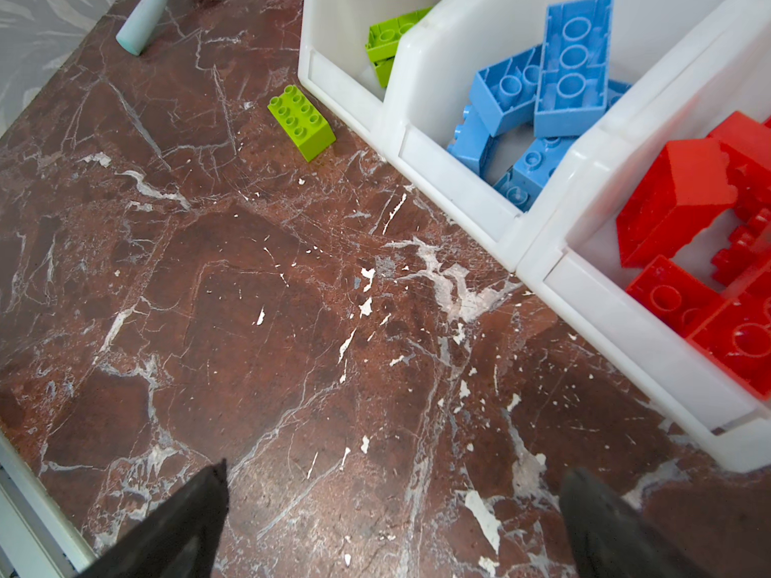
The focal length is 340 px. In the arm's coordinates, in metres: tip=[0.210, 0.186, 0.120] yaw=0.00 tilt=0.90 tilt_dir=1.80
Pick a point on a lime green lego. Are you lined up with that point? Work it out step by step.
Lime green lego: pixel (379, 71)
Spot straight below the gripper: (439, 461)
Offset right in the image ≈ -0.028 m
Offset up in the image ≈ 0.275 m
Image right, in the arm's axes = (cos(yaw), sin(yaw)) = (cos(0.00), sin(0.00)) = (1.000, 0.000)
Image up, in the arm's axes = (-sin(yaw), cos(yaw)) = (0.000, 1.000)
Move = offset right × image right + offset up × image up = -0.028 × (1.000, 0.000) + 0.275 × (0.000, 1.000) = (-0.028, 0.275) m
Goal = tip + move = (0.210, 0.186) + (-0.028, 0.275) = (0.182, 0.461) m
Length of the move = √((-0.028)² + 0.275²) = 0.276 m
Lined up (within 0.02 m)? 0.276 ≥ 0.02, so no
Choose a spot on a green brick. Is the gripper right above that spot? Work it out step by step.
Green brick: pixel (292, 109)
Spot straight below the gripper: (439, 461)
Offset right in the image ≈ -0.107 m
Offset up in the image ≈ 0.258 m
Image right, in the arm's axes = (cos(yaw), sin(yaw)) = (cos(0.00), sin(0.00)) = (1.000, 0.000)
Image up, in the arm's axes = (-sin(yaw), cos(yaw)) = (0.000, 1.000)
Move = offset right × image right + offset up × image up = -0.107 × (1.000, 0.000) + 0.258 × (0.000, 1.000) = (-0.107, 0.258) m
Goal = tip + move = (0.210, 0.186) + (-0.107, 0.258) = (0.103, 0.444) m
Length of the move = √((-0.107)² + 0.258²) = 0.279 m
Lined up (within 0.02 m)? 0.279 ≥ 0.02, so no
